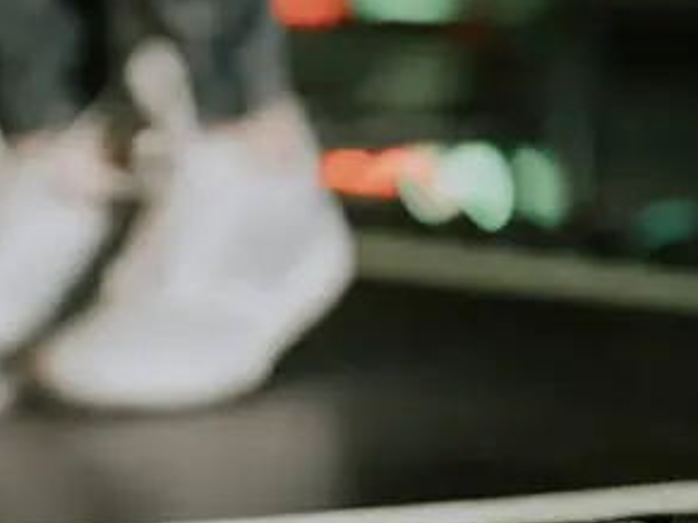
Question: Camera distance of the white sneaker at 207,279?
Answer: I'd estimate 201.0 centimeters.

